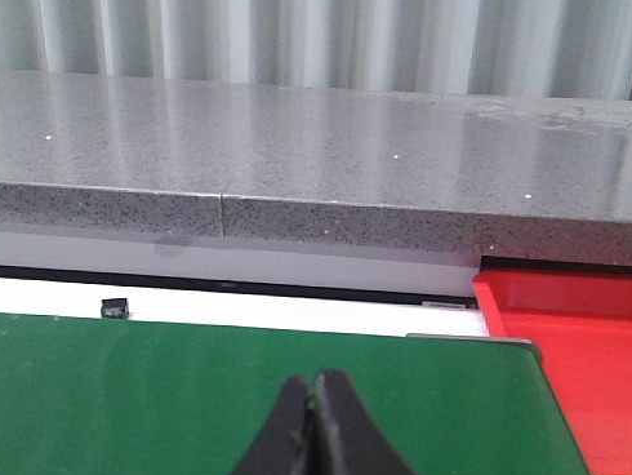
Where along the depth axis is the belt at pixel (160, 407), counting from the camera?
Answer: 315 millimeters.
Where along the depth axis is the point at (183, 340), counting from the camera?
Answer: 372 millimeters.
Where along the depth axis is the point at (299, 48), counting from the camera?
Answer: 1056 millimeters.
